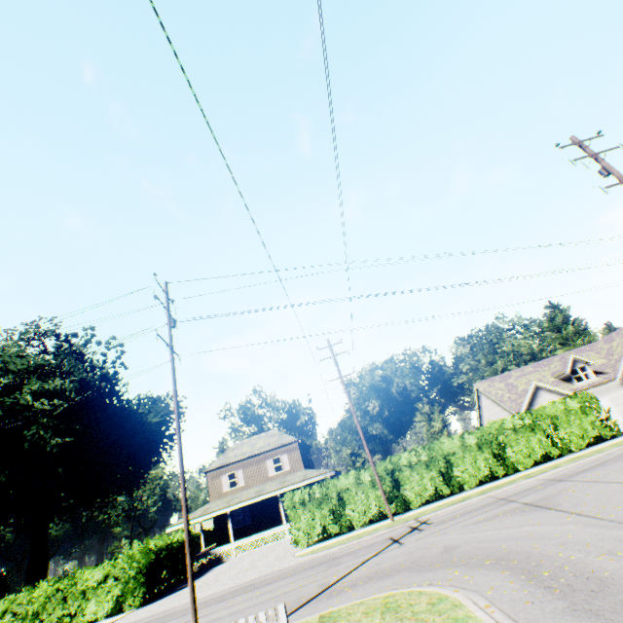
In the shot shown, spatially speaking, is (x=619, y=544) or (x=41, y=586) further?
(x=41, y=586)

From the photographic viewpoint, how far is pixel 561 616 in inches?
202

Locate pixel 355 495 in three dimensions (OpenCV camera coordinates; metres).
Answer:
(2.88, 12.01, 20.28)

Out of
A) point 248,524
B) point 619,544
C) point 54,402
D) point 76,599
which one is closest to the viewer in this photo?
point 619,544

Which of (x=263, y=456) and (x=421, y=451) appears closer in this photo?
(x=421, y=451)

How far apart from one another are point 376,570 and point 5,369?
5680 cm

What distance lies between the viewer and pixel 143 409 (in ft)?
154

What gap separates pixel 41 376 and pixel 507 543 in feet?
177

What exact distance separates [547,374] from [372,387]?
121 ft

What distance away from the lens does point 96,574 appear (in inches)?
770

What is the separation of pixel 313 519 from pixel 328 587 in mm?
11528

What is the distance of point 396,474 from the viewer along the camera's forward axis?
20406mm

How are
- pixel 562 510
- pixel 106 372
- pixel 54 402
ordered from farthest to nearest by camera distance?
pixel 106 372 > pixel 54 402 > pixel 562 510

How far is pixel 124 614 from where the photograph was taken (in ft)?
59.0

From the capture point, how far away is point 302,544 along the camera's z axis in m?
19.0

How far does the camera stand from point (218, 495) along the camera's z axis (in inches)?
1276

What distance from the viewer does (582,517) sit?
8.96 m

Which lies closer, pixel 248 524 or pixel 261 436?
pixel 248 524

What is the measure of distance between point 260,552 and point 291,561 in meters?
10.3

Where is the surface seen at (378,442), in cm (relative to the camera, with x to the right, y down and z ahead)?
(1429, 2806, 6675)

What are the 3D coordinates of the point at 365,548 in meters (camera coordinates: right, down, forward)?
(2.48, 10.87, 14.28)

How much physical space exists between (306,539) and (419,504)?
8.00m

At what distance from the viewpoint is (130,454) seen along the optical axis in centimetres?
5019
